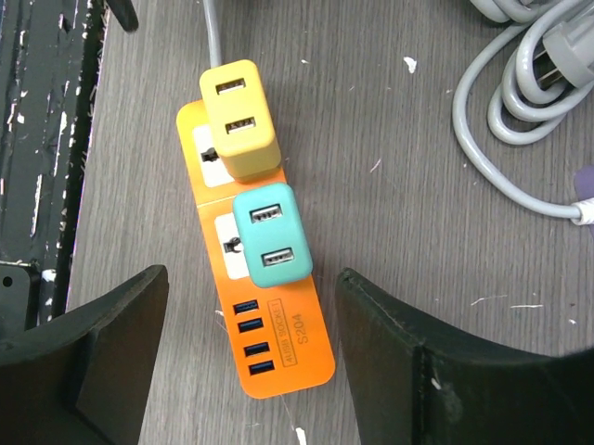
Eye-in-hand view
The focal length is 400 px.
Query: Does the teal USB adapter sit within 30 mm of the gripper's aim axis?
A) Yes
B) No
Result: A
Query: If the goal is clearance from the grey plug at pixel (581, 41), is the correct sideways move for the gripper right or left?
A) right
B) left
Result: B
Query: Image-space vertical direction needed to move the teal USB adapter onto the grey plug: up or down?
A) up
B) down
Result: A
